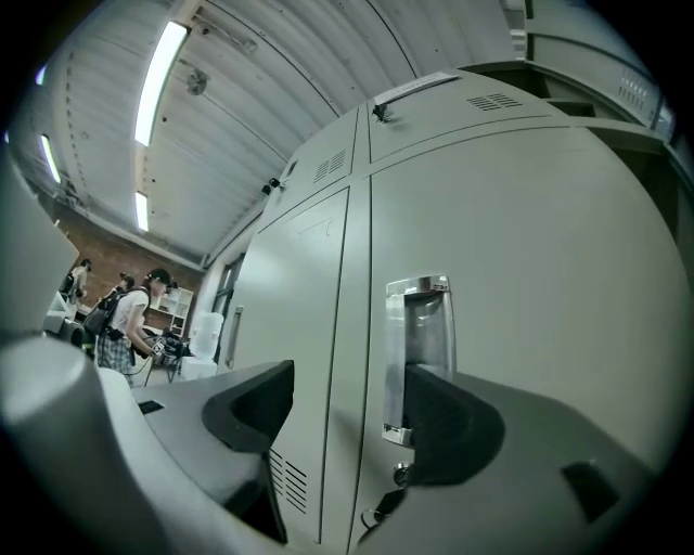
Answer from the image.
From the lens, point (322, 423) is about 0.106 meters away.
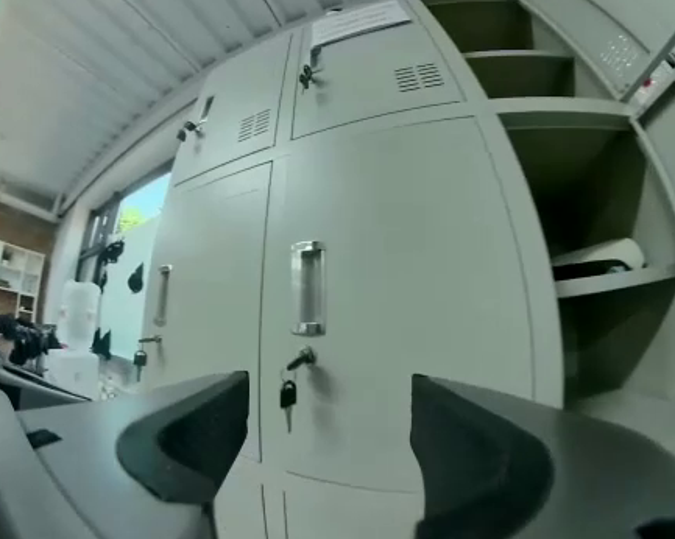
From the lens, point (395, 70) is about 0.303 meters away.
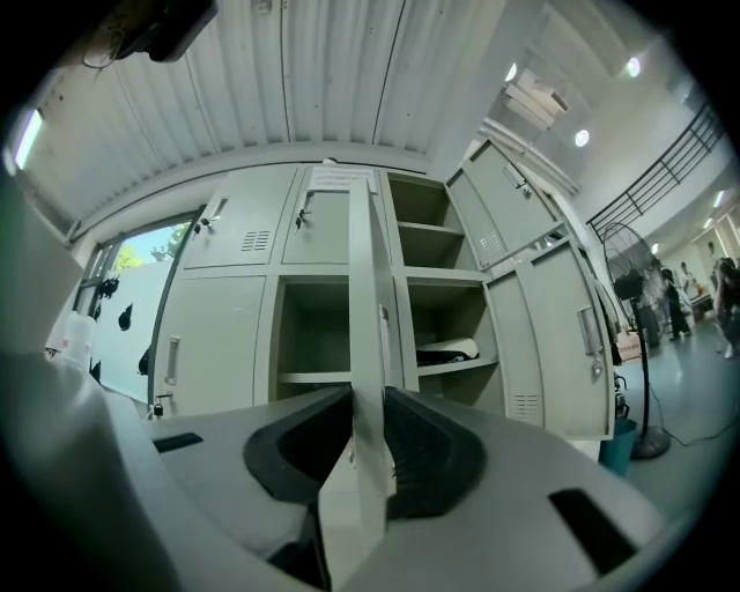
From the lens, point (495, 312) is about 0.418 meters away.
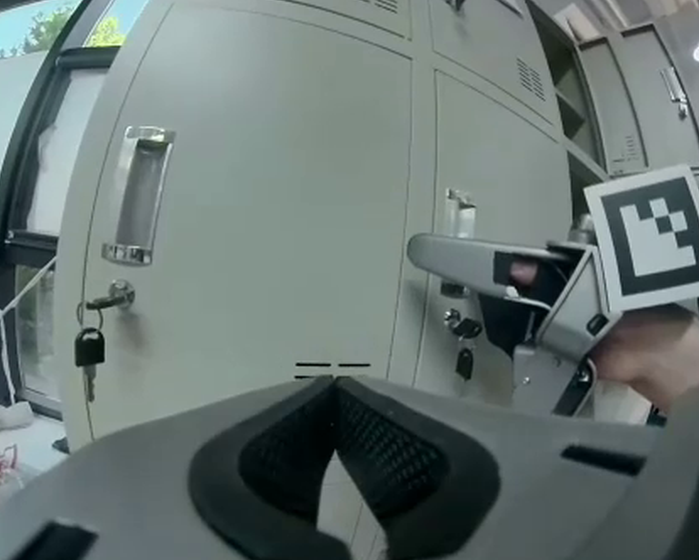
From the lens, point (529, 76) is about 0.297 meters away.
